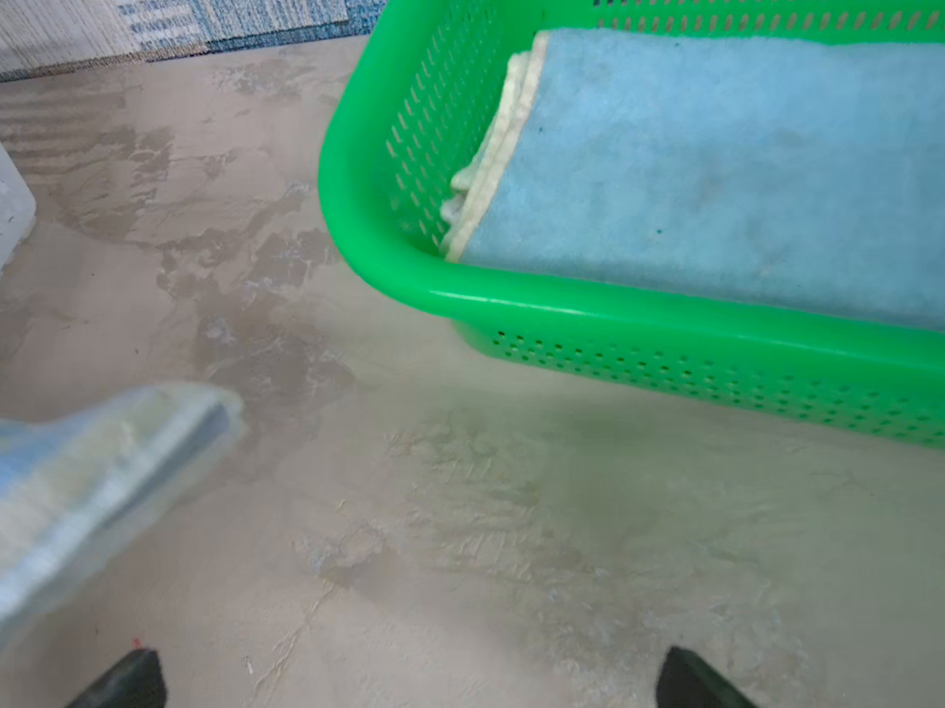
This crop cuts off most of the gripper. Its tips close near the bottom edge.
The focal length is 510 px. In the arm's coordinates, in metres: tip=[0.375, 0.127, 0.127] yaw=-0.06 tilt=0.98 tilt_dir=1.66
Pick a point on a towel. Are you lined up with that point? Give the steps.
Towel: at (900, 184)
Going straight down, the gripper lands at: (473, 689)
Offset right in the image ≈ 0.170 m
Offset up in the image ≈ 0.147 m
Image right, in the arm's axes = (cos(yaw), sin(yaw)) = (cos(-0.06), sin(-0.06)) = (0.998, -0.060)
Image up, in the arm's axes = (-sin(yaw), cos(yaw)) = (0.060, 0.998)
Move = offset right · image right + offset up · image up = 0.170 · (0.998, -0.060) + 0.147 · (0.060, 0.998) = (0.178, 0.137) m
Goal = tip + move = (0.375, 0.127) + (0.178, 0.137) = (0.553, 0.264) m
Length of the move = √(0.178² + 0.137²) = 0.225 m
Lined up (within 0.02 m)? 0.225 ≥ 0.02, so no
